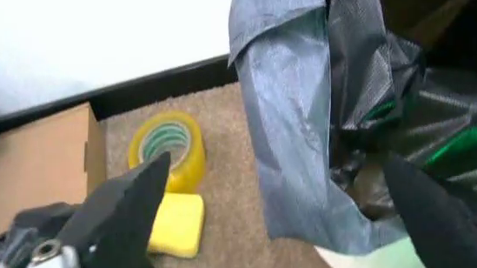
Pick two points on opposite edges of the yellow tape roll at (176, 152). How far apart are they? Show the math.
Physical size ≈ 12.7 cm
Edge pixels: (137, 131), (204, 167)
Size in pixels = √((204 − 137)² + (167 − 131)²) = 76 px
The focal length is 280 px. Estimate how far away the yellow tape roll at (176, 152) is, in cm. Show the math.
Depth = focal length × physical size ÷ size in pixels = 280 × 12.7 ÷ 76 = 46.8 cm
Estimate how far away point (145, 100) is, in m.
0.57
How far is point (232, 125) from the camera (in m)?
0.54
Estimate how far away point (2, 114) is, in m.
0.52
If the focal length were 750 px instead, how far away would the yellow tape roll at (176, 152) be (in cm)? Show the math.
Depth = focal length × physical size ÷ size in pixels = 750 × 12.7 ÷ 76 = 125.3 cm
